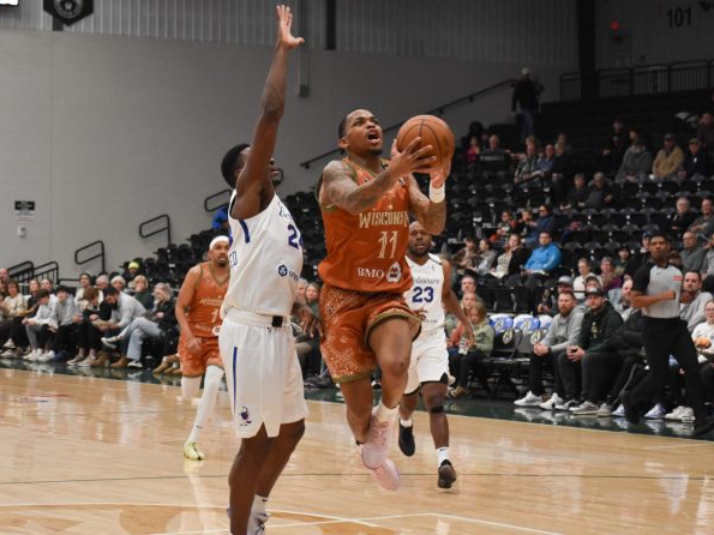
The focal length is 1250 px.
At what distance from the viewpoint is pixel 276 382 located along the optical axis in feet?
17.9

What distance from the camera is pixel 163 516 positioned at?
22.5 feet

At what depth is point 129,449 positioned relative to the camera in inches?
386

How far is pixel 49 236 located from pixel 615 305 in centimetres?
1375

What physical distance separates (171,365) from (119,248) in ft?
24.3

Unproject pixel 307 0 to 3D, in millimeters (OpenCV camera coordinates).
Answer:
(-1056, -5728, 26781)

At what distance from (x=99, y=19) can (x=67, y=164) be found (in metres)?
3.02

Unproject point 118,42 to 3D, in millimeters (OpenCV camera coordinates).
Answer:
(-4851, -4571, 25357)

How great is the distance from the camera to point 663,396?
13.0m

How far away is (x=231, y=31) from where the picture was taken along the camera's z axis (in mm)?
26452

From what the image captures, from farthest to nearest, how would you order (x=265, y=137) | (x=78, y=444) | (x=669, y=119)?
1. (x=669, y=119)
2. (x=78, y=444)
3. (x=265, y=137)

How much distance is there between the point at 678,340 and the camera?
11.2 metres

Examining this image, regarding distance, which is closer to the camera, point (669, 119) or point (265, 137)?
point (265, 137)

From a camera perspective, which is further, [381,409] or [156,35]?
[156,35]

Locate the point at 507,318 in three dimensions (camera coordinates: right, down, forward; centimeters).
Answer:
(179, 61, 1488)

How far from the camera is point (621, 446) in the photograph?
10.5 m

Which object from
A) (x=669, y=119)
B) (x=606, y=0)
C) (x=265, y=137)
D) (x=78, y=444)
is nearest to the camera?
(x=265, y=137)

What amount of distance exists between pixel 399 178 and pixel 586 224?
13.2 m

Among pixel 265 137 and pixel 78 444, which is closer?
pixel 265 137

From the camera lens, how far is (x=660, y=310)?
11189 millimetres

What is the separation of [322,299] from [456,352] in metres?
8.44

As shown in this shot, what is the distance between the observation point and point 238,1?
26514 millimetres

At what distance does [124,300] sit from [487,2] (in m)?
13.2
